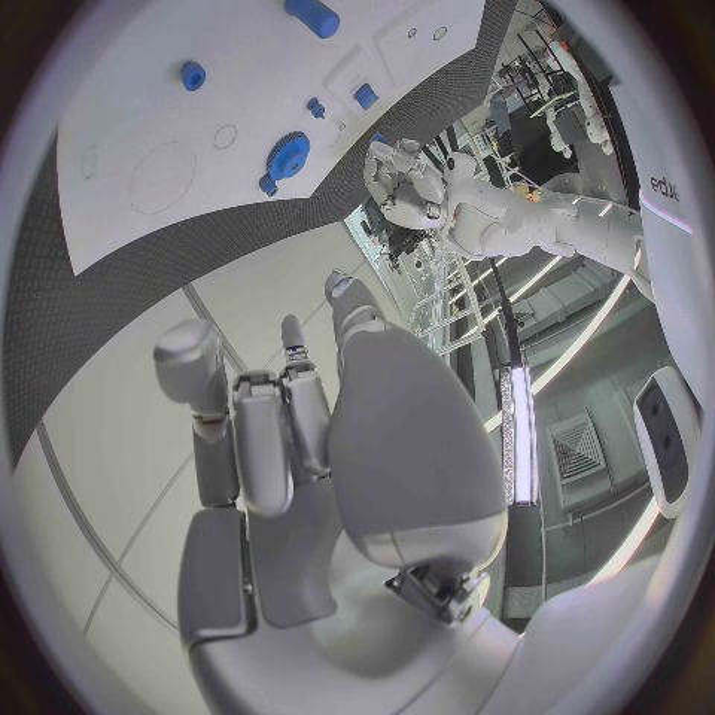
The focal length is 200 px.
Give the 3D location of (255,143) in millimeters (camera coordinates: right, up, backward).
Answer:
(-102, 182, -153)

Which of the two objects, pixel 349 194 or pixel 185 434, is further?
pixel 185 434

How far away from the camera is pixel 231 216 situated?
240 mm

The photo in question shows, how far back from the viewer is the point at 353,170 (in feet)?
1.307

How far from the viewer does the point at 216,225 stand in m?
0.226

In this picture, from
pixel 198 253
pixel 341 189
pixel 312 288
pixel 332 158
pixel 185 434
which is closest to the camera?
pixel 198 253

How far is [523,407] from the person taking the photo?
50.3 cm

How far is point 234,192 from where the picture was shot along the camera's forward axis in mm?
199

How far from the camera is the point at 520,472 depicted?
17.19 inches

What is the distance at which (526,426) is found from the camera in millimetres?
475

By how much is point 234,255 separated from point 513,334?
88.0cm

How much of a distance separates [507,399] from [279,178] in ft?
2.529

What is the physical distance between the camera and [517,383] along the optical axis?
0.541 metres

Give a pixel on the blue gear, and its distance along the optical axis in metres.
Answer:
(288, 157), 0.192 metres

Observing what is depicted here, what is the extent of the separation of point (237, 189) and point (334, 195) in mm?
334

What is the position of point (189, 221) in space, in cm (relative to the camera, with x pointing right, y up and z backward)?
(-19.3, 13.0, -17.3)

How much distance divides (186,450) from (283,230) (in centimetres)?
105.9

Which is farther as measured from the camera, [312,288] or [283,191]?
[312,288]
